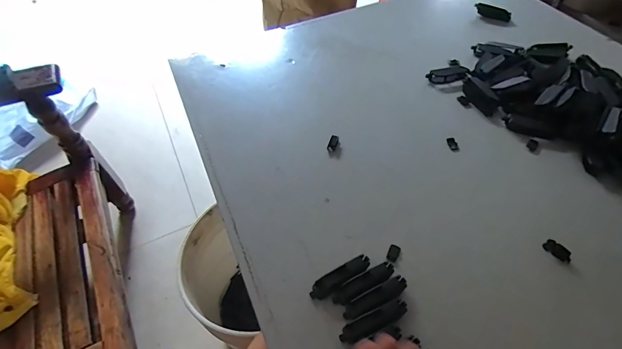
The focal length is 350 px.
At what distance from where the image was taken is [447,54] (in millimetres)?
669

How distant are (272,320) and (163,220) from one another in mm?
869

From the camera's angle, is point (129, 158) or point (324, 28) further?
point (129, 158)

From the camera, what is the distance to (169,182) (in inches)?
50.27

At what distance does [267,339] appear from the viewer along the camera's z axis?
370 millimetres

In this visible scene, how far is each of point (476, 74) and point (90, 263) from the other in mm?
826

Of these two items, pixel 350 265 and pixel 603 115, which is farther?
pixel 603 115

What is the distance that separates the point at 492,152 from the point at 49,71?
85.1 centimetres

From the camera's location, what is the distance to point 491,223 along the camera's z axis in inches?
17.48

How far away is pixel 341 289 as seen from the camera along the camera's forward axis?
387 mm

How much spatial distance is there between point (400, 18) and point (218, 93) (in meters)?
0.42

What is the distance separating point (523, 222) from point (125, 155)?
139.2 cm

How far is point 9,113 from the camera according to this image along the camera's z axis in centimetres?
129.3

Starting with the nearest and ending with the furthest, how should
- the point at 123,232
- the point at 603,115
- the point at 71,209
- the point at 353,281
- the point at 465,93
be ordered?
the point at 353,281, the point at 603,115, the point at 465,93, the point at 71,209, the point at 123,232

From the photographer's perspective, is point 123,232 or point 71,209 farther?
point 123,232

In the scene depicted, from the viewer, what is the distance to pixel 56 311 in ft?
2.15

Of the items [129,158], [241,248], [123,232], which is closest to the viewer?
[241,248]

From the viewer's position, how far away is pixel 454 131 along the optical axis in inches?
21.24

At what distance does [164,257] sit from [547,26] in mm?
1122

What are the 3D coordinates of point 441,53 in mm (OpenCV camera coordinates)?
(251, -232, 670)

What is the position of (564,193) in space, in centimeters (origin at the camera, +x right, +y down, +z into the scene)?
(33.3, 2.6, 45.9)

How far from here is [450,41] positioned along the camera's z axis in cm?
69.0

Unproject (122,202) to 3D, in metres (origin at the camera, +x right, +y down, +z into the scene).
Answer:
(-0.605, 0.089, 1.121)
